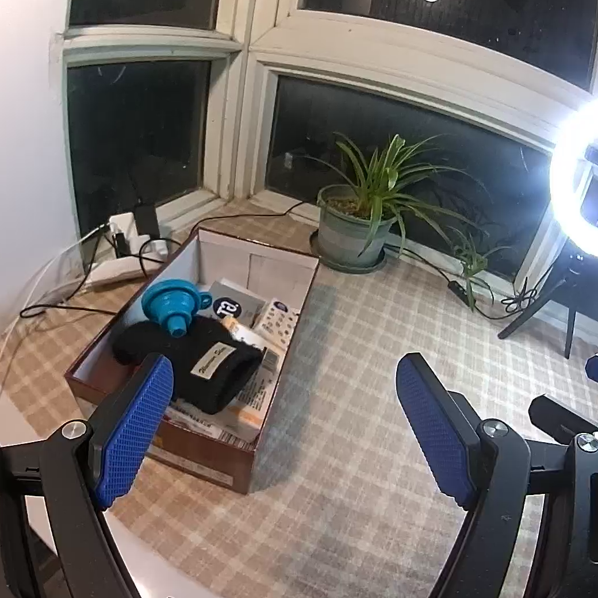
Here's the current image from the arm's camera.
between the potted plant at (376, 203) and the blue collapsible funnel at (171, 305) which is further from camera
The potted plant.
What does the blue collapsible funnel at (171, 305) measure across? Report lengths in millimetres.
About 51 millimetres.
